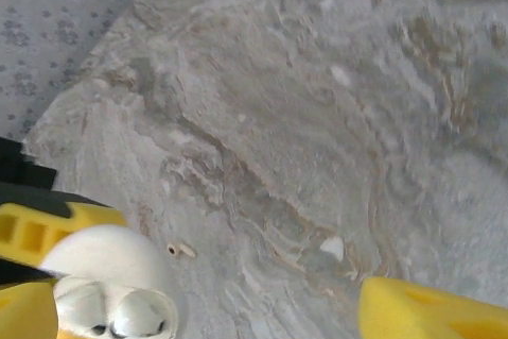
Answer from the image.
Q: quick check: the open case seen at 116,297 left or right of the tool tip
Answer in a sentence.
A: To reach the open case seen at 116,297, the hand has to go left.
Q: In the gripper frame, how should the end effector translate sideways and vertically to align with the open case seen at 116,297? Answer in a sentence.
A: To line the gripper up with the open case seen at 116,297 in its own frame, it should move 2.9 cm to the left and 2.9 cm down.
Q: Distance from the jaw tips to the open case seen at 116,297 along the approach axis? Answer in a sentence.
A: The gripper's remaining advance to be level with the open case seen at 116,297 is 2.9 cm.
